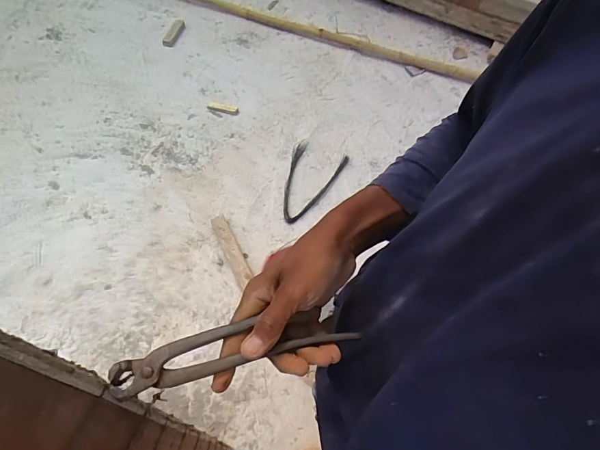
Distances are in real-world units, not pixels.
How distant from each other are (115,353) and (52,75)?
57.84 inches

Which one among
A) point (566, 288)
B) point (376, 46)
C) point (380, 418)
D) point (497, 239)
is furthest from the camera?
point (376, 46)

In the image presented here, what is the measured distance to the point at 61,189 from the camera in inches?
65.41

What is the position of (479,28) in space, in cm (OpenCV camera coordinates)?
(106.1, -116.2, 233.4)

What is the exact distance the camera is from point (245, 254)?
158.9cm

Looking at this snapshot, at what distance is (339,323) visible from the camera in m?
0.429

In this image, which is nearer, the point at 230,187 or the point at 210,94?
the point at 230,187

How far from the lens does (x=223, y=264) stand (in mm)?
1552

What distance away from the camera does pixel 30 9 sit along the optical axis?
2.069 meters

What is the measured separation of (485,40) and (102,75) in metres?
2.154

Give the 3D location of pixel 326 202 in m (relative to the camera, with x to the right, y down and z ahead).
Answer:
(0.118, -0.099, 1.762)

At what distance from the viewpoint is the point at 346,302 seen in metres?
0.422

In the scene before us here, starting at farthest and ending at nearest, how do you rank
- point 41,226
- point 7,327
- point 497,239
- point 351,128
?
point 351,128 → point 41,226 → point 7,327 → point 497,239

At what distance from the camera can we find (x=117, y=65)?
2.089 meters

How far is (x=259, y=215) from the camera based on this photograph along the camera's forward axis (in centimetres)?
171.9

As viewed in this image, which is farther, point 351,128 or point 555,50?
point 351,128

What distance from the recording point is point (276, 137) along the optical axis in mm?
1983

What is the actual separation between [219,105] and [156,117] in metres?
0.332

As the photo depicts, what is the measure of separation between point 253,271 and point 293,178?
523 millimetres

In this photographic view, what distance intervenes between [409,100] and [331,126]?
483mm

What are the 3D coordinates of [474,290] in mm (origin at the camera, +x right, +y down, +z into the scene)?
(110, 41, 248)

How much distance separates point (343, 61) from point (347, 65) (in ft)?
0.168

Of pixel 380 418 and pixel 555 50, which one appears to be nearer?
pixel 555 50
